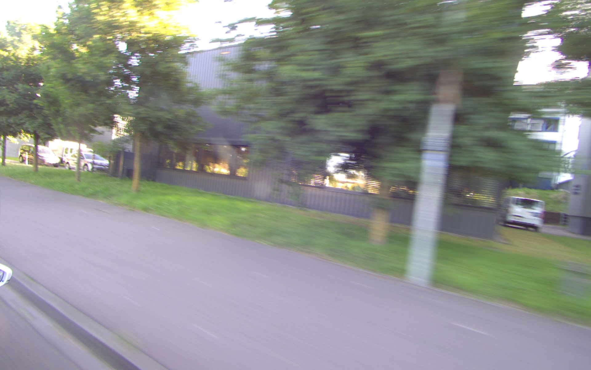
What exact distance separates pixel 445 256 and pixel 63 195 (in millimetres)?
12766

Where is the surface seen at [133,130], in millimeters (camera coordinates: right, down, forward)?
(-5337, -1964, 9934)

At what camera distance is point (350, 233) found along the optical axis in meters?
8.34

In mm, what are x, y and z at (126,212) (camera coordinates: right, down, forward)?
(-5025, 536, 8951)

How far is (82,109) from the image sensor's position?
10.7 metres

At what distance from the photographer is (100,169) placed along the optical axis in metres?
20.7

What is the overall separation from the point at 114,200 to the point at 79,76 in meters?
3.80

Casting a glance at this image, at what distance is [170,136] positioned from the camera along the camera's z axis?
12562 millimetres

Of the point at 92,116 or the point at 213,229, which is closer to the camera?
the point at 213,229

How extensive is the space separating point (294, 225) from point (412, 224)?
5545 mm

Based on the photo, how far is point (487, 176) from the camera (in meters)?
7.68

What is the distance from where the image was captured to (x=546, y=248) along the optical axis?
398 inches

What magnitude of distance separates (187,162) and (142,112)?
846 centimetres

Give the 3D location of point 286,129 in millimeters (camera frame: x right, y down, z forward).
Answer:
(-198, -1157, 5721)

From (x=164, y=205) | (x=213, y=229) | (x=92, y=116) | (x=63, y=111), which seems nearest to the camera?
(x=213, y=229)

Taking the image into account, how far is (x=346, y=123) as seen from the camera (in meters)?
4.82

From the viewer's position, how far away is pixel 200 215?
8.71 m

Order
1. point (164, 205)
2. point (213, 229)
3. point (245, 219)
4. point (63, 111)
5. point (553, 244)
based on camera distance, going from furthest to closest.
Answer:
point (63, 111)
point (553, 244)
point (164, 205)
point (245, 219)
point (213, 229)

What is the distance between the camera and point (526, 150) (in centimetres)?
541

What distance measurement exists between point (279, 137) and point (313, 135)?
677 mm

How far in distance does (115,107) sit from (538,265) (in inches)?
481

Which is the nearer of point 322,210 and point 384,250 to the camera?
point 384,250

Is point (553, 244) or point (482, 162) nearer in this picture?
point (482, 162)
